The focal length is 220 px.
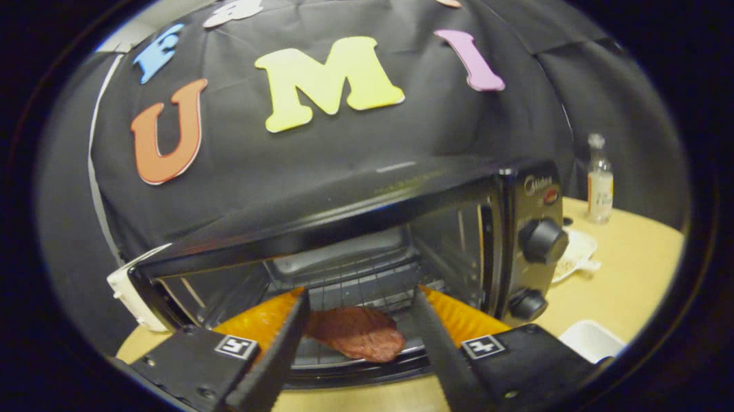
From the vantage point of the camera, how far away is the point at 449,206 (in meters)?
0.10

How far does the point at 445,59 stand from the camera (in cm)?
45.4

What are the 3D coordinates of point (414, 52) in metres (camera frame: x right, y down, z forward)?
(0.135, -0.485, 0.451)

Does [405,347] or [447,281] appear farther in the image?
[447,281]

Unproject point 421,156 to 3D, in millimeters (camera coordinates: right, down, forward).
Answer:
(125, -129, 483)

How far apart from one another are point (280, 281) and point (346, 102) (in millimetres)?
435

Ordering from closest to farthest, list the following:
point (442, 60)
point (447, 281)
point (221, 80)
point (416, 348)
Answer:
point (416, 348), point (447, 281), point (221, 80), point (442, 60)

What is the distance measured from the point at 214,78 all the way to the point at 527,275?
0.73 meters

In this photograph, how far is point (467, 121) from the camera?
48.8 cm

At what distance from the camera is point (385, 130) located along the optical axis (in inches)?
18.31

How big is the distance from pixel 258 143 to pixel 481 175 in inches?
18.28

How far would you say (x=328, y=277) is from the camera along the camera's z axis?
1.000 ft

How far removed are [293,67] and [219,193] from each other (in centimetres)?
39.3

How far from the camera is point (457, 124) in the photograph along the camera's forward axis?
0.48 metres

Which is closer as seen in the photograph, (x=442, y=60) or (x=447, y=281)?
(x=447, y=281)

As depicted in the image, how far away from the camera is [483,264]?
134mm

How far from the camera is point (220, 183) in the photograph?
421mm
